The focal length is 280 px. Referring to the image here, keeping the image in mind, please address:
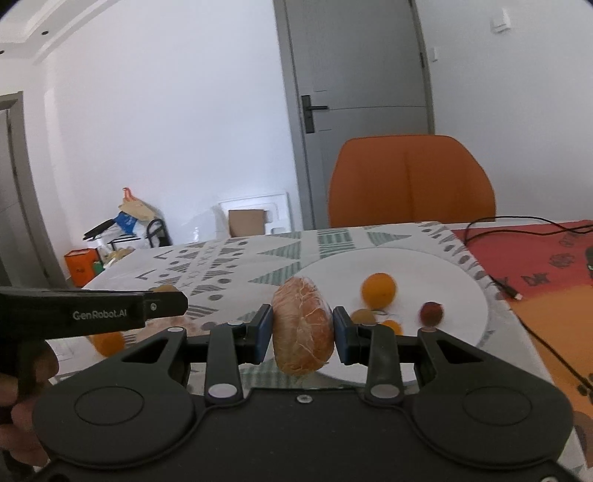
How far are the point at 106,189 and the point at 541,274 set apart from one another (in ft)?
8.141

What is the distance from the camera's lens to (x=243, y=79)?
1.445m

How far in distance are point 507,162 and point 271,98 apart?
131.5cm

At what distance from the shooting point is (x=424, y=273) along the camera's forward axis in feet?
0.968

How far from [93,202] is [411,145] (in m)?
2.350

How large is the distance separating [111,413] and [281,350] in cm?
8.9

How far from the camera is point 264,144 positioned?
1604 millimetres

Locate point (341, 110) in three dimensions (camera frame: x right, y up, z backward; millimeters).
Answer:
(217, 797, -1487)

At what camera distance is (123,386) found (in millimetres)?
50

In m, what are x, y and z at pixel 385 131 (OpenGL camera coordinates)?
(0.483, 0.688, -1.516)

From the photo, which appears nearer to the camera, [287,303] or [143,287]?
[287,303]

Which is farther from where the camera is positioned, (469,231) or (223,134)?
(223,134)

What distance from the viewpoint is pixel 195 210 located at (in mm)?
1797

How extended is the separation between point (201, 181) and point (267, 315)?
5.871 feet

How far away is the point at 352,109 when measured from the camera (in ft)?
4.855

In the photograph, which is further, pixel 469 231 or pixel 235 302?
pixel 469 231

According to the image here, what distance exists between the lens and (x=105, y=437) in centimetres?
3.3

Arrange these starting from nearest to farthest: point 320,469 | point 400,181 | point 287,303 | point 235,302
point 320,469 < point 287,303 < point 235,302 < point 400,181

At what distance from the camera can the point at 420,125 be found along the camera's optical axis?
1.481 meters

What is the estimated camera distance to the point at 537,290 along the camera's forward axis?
0.262 m

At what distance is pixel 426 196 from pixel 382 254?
48.3cm

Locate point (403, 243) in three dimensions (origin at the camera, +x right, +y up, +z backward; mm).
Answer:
(156, 3, -421)

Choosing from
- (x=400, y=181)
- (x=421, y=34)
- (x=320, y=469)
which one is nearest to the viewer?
(x=320, y=469)
